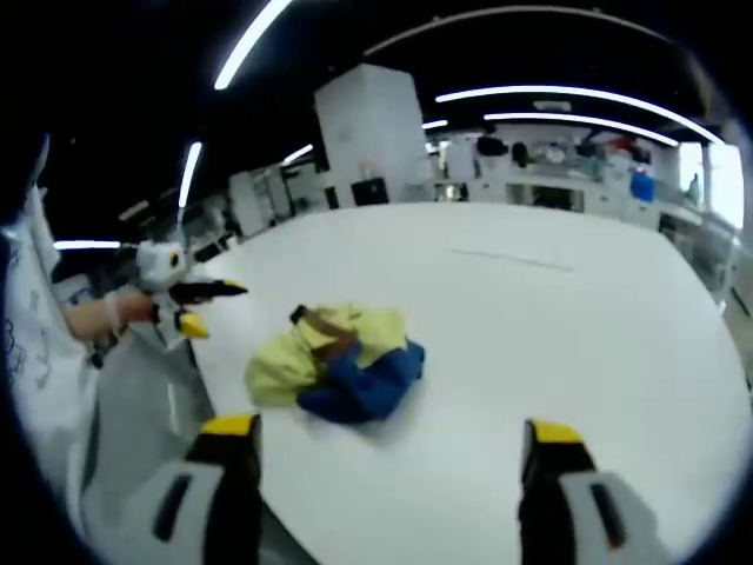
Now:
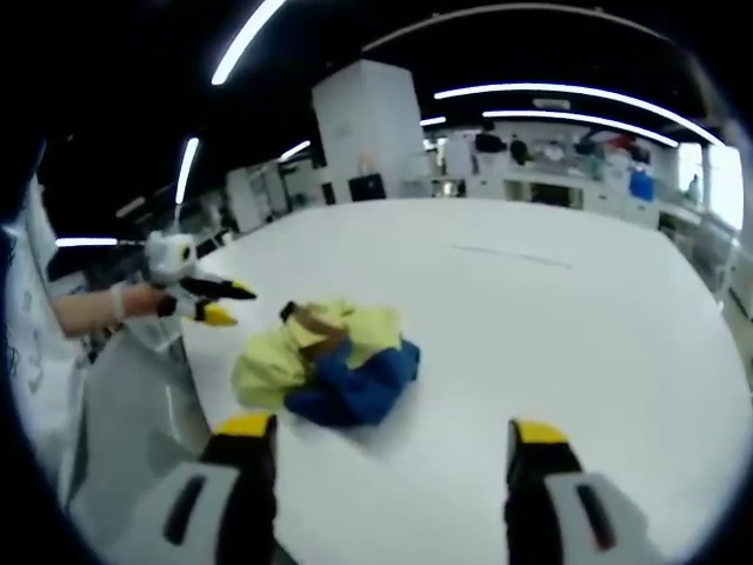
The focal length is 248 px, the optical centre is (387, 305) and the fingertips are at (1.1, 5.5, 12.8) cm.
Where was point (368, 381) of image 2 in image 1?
[376, 379]
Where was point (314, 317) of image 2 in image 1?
[324, 320]
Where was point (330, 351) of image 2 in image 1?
[340, 352]
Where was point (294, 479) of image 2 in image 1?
[303, 474]
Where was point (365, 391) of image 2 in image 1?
[373, 389]
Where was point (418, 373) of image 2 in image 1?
[423, 372]
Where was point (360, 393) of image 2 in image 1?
[369, 391]
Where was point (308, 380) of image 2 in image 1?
[320, 379]
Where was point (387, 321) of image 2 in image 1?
[393, 323]
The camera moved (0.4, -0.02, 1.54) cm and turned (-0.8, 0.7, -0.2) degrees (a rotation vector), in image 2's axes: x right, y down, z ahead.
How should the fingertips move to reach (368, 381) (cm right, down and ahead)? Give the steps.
Same point in image 1: (376, 379)
Lens distortion: small
With the camera's turn undone = (376, 379) rotated by (0.8, -0.7, 0.2) degrees = (373, 375)
Parallax in y = 375 - 381 = -6 px, too small to triangulate
Depth ≈ 20.8 cm
Right of the camera ≈ -1.6 cm
Down from the camera ≈ 6.6 cm
From the fingertips = (right, down, depth) - fingertips = (-1.6, 6.6, 20.8) - (1.1, 5.5, 12.8) = (-2.7, 1.1, 8.0) cm
Between the fingers? no
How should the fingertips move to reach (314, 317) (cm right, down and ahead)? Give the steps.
Same point in image 1: (324, 320)
Lens distortion: small
With the camera's turn undone = (324, 320) rotated by (0.8, -0.7, 0.2) degrees = (321, 316)
Parallax in x = 321 - 314 = 7 px, too small to triangulate
Depth ≈ 29.0 cm
Right of the camera ≈ -8.7 cm
Down from the camera ≈ 1.4 cm
From the fingertips = (right, down, depth) - fingertips = (-8.7, 1.4, 29.0) - (1.1, 5.5, 12.8) = (-9.8, -4.1, 16.2) cm
Between the fingers? no
